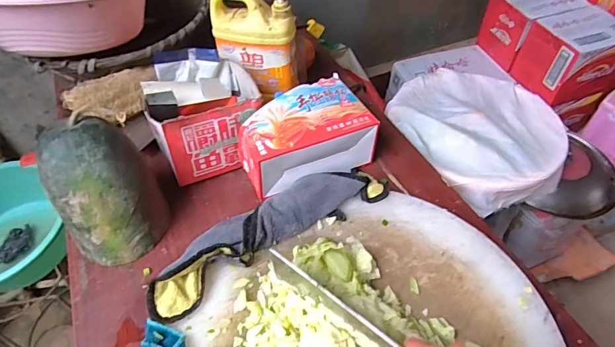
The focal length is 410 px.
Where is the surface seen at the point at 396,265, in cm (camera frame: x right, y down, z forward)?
(11.8, 12.2, 54.9)

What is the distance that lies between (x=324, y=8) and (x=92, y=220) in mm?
1331

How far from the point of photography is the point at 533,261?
1.155 meters

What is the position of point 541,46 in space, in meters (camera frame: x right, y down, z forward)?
(0.794, -0.431, 1.403)

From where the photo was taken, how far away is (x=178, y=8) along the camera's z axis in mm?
1123

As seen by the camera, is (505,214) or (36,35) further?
(505,214)

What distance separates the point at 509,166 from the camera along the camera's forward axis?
769 mm

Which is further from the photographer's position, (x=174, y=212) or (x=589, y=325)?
(x=589, y=325)

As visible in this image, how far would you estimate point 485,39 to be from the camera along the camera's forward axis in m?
1.521

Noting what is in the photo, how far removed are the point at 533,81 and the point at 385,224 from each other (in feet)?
3.954

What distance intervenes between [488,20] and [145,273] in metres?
1.435

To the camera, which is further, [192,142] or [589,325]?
[589,325]

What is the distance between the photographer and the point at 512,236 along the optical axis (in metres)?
1.131

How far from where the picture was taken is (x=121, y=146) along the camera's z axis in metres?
0.563

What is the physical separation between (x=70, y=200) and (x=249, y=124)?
0.269 meters

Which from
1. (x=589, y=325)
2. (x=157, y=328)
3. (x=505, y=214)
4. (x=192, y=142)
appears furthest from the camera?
(x=589, y=325)

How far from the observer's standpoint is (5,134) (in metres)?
1.186

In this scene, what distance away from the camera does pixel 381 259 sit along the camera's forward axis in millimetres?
557

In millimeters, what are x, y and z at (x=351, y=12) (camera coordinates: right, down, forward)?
(173, -633, 1629)

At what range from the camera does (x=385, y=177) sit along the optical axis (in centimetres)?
71.0

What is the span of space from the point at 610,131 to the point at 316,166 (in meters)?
1.083

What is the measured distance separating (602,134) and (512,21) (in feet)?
1.550

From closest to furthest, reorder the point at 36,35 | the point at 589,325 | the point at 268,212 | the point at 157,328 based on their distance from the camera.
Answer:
the point at 157,328, the point at 268,212, the point at 36,35, the point at 589,325
